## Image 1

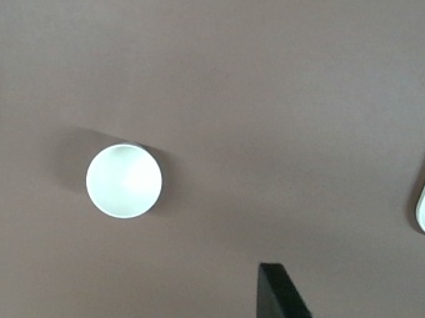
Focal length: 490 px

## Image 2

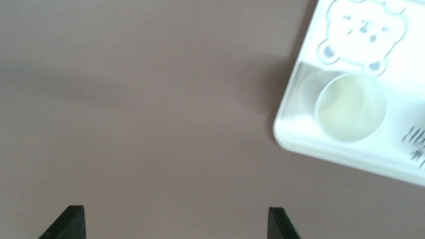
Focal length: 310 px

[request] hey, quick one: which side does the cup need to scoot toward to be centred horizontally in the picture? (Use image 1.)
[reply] right
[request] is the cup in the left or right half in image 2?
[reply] right
